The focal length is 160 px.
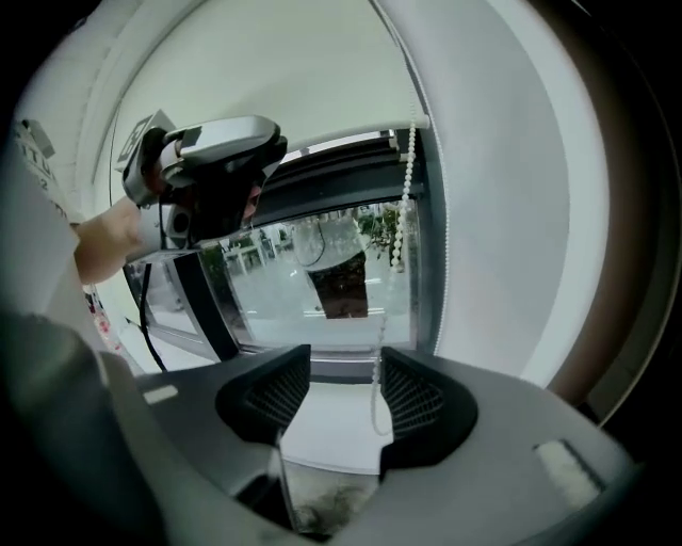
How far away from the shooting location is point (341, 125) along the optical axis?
22.3 cm

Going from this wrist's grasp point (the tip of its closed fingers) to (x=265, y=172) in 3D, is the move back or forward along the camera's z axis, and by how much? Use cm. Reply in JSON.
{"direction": "forward", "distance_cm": 3.4}

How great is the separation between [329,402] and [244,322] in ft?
1.844

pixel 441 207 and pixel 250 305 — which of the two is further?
pixel 250 305

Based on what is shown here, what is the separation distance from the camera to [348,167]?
0.318 meters

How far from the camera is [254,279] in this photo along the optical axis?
63.1 centimetres

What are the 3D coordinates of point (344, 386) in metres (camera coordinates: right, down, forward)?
(-0.002, 0.461, 0.547)

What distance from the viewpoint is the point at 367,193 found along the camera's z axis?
0.339 meters

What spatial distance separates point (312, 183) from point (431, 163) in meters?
0.258

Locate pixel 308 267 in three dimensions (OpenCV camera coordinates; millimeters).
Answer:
(-132, -5, 571)

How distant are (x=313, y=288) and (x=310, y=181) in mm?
381

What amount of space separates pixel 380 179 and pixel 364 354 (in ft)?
2.088

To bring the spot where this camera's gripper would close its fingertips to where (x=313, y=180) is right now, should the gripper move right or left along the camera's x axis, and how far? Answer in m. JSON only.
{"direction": "left", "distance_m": 0.066}

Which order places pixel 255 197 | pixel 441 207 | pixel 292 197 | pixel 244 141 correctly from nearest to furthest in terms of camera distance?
pixel 244 141, pixel 255 197, pixel 441 207, pixel 292 197

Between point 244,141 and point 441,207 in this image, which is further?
point 441,207

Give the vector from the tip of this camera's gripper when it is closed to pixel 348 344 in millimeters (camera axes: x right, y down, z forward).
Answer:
(24, 286, 567)

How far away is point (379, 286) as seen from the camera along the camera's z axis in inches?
22.22

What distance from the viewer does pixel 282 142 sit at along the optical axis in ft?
0.392

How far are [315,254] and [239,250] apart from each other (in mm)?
338

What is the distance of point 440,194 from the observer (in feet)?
0.908

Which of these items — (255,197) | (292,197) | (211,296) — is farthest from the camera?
(211,296)

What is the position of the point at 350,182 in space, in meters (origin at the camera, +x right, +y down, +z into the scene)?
(0.011, -0.191, 0.335)

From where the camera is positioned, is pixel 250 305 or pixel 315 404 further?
pixel 250 305

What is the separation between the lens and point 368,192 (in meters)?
0.338

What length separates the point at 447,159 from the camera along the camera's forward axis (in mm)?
219

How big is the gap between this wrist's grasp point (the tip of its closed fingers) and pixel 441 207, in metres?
0.320

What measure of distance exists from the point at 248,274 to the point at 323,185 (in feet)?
1.660
